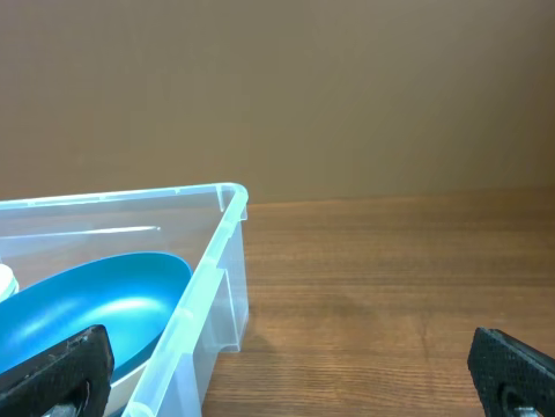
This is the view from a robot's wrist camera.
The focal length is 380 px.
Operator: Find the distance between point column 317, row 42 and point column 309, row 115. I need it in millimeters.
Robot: 105 millimeters
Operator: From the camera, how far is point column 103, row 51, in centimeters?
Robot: 58.0 centimeters
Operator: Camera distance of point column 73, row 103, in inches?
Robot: 24.6 inches
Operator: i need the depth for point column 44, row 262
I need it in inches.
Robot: 16.9 inches
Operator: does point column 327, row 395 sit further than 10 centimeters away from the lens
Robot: yes
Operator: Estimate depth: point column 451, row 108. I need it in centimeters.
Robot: 54.3 centimeters
